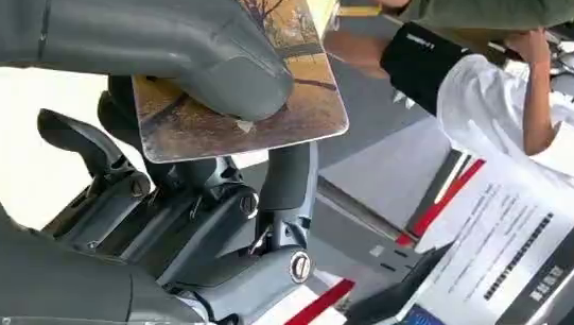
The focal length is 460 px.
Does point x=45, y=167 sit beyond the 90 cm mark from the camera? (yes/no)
No
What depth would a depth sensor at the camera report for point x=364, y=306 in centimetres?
Around 147 cm.
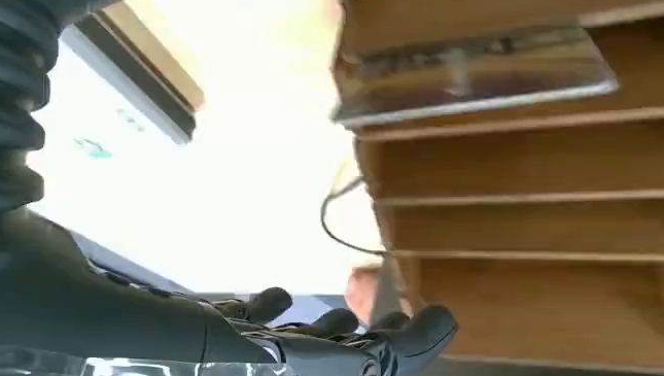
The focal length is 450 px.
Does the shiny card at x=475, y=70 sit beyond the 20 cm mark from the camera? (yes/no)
No
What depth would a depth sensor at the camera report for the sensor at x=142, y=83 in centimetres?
Around 25 cm.
